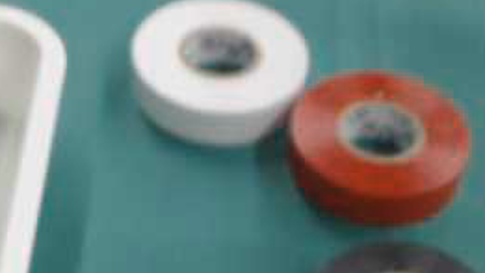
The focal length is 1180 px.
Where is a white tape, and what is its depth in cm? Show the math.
Location: (220, 64)
Edges: (134, 71), (307, 71)
Apparent size = 307 - 134 = 173 px
Real size ≈ 7.4 cm
Distance from the camera = focal length × real size / apparent size = 1180 × 7.4 / 173 = 50.5 cm
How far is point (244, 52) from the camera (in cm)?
52.6
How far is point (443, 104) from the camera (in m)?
0.51
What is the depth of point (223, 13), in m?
0.53
